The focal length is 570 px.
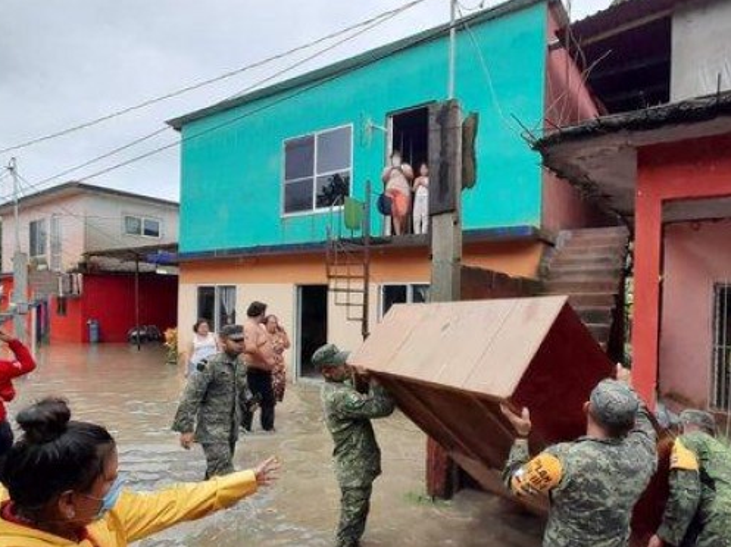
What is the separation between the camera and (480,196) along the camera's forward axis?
9622mm

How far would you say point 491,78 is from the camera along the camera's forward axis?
9.60 metres

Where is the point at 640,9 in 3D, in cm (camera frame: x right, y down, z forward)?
(323, -306, 685)

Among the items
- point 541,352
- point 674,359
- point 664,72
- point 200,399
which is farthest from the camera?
point 664,72

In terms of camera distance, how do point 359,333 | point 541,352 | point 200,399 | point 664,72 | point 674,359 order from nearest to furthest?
point 541,352
point 200,399
point 674,359
point 664,72
point 359,333

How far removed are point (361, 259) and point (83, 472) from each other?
31.6 feet

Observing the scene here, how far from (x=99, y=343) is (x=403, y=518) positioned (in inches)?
772

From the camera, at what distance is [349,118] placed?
461 inches

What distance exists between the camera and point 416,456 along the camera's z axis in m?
6.87

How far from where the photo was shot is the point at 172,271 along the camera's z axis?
2176 centimetres

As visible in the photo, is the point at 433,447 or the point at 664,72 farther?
the point at 664,72

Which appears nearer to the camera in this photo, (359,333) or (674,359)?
(674,359)

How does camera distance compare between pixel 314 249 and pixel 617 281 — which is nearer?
pixel 617 281

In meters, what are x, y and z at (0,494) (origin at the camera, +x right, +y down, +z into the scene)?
(-1.01, 0.62, 1.59)

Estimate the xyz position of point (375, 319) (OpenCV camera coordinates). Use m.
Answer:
(0.21, 0.91, 10.93)

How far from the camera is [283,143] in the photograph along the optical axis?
42.3 ft

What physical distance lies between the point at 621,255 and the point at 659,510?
233 inches

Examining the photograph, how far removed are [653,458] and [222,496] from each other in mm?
1849

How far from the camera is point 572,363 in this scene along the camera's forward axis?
2693 millimetres

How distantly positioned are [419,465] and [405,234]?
4.74m

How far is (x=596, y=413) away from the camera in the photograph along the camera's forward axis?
2.38 meters

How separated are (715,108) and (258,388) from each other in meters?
6.11

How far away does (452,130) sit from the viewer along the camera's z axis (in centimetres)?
531
